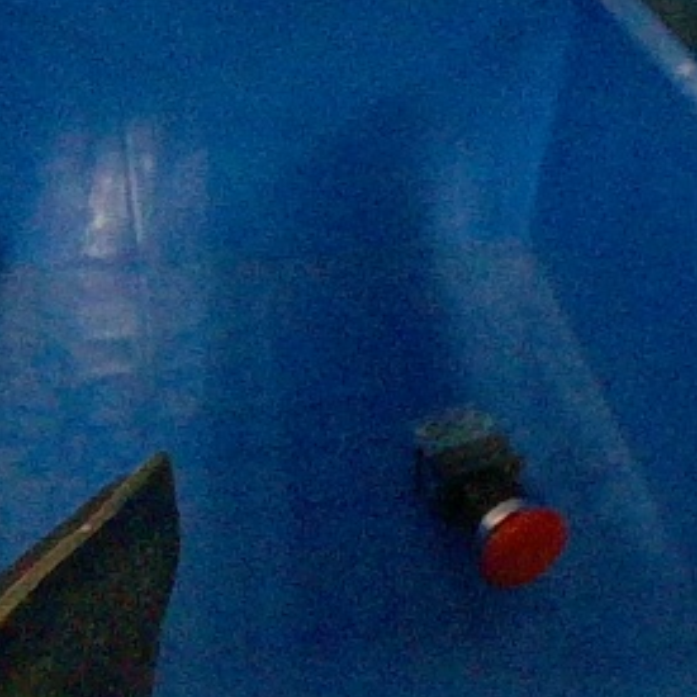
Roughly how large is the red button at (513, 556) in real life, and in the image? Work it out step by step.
True span ≈ 3.7 cm
Opposite edges: (488, 582), (556, 514)
Apparent span = √((556 − 488)² + (582 − 514)²) = 96 px
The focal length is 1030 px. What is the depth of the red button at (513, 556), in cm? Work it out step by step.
Depth = focal length × true span / apparent span = 1030 × 3.7 / 96 = 39.7 cm
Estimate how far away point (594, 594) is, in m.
0.410
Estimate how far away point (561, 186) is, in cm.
55.6
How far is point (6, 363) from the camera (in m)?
0.484
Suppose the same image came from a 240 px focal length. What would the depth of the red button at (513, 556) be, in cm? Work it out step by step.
Depth = focal length × true span / apparent span = 240 × 3.7 / 96 = 9.2 cm
